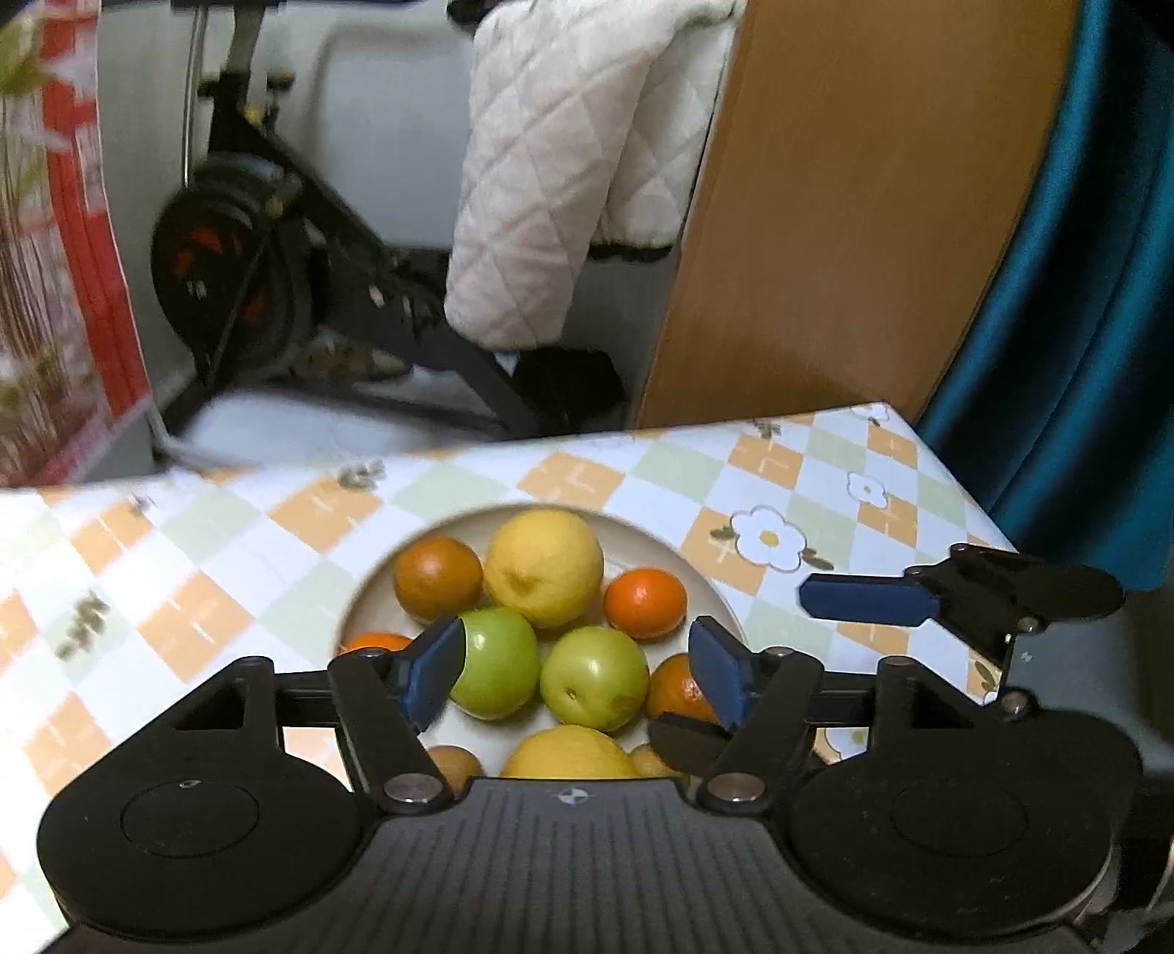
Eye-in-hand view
Query: Please compare the fruit plate and the green fruit seen at [499, 677] and say which is nearer to the camera. Return JSON.
Result: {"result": "green fruit"}
Query: Check whether the width of the orange seen at [646, 601] is under 2.7 inches. Return JSON.
Result: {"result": true}
Query: Between the orange seen at [646, 601] and the fruit plate seen at [625, 544], what's the distance (inches)? A rough figure will do. Return JSON.
Result: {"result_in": 2}
Query: Depth estimate for the yellow fruit seen at [544, 561], please. Answer in inches. A rough figure will do. Return JSON.
Result: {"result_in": 9}
